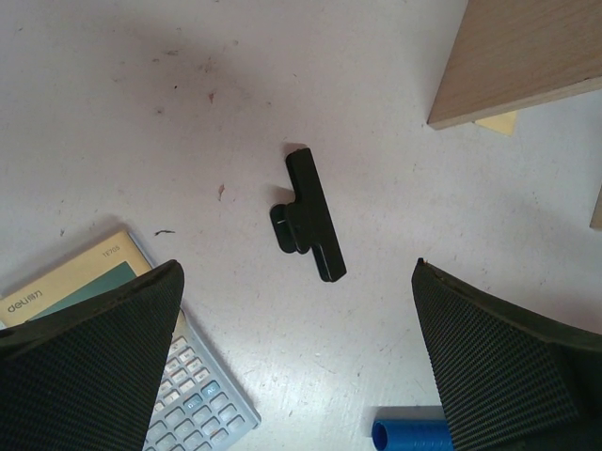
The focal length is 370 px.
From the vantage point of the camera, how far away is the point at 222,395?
24.3 centimetres

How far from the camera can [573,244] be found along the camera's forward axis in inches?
15.69

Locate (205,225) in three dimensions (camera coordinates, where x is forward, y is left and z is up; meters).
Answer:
(0.248, 0.064, -0.001)

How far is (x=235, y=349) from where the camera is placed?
0.261 m

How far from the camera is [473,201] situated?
1.113 ft

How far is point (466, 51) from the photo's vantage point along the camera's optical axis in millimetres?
302

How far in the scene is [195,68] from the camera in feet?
0.786

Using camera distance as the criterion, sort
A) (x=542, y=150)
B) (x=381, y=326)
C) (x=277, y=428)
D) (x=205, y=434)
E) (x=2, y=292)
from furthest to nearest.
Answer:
(x=542, y=150) > (x=381, y=326) > (x=277, y=428) > (x=205, y=434) > (x=2, y=292)

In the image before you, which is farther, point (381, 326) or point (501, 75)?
point (381, 326)

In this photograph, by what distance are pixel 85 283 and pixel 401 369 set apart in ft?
0.831

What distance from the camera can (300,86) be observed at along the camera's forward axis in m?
0.269

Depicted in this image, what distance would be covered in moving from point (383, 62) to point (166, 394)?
0.287 meters

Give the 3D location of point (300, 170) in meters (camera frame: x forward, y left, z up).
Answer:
(0.264, 0.001, 0.039)

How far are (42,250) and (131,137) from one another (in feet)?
0.274

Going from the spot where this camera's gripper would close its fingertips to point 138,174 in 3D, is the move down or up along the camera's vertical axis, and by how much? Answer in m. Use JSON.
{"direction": "up", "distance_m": 0.050}

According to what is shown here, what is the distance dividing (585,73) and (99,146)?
0.921 ft

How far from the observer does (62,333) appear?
0.078 metres

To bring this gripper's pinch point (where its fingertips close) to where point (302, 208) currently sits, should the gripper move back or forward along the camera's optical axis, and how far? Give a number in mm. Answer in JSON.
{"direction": "forward", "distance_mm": 113}

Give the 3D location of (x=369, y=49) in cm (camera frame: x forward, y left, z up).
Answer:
(28.8, -5.3, 13.8)

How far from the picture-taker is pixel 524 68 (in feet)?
0.792

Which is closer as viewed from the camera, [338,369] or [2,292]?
[2,292]

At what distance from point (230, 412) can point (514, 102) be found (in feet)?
0.913

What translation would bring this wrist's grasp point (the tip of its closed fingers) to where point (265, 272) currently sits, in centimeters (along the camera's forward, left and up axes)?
(11.7, 2.4, -1.7)

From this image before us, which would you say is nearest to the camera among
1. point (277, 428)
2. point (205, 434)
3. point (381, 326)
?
point (205, 434)

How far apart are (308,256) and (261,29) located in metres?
0.164

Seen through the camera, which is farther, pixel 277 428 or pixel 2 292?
pixel 277 428

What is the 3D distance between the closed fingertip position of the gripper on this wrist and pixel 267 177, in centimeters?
12.7
